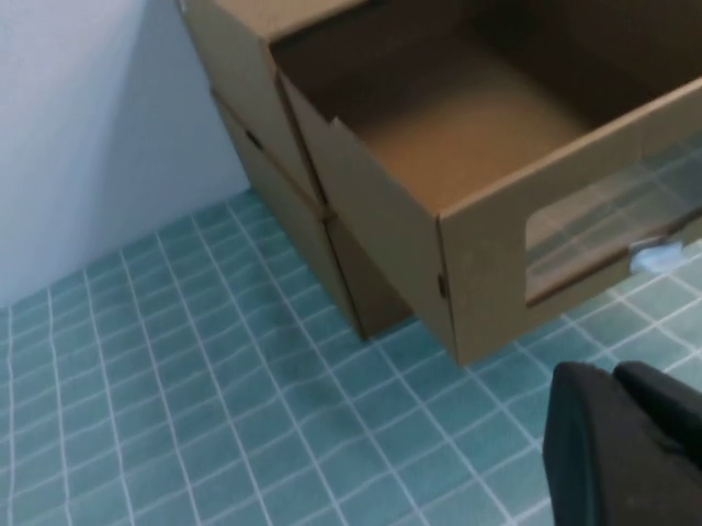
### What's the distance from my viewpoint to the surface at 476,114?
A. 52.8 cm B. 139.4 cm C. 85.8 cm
A.

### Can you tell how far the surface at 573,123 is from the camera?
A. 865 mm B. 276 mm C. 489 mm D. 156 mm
C.

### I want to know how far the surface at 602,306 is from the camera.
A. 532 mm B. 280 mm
A.

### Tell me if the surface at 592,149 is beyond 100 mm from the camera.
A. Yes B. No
A.

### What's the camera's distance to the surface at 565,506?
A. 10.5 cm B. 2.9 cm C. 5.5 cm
A.

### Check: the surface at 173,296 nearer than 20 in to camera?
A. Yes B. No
B.

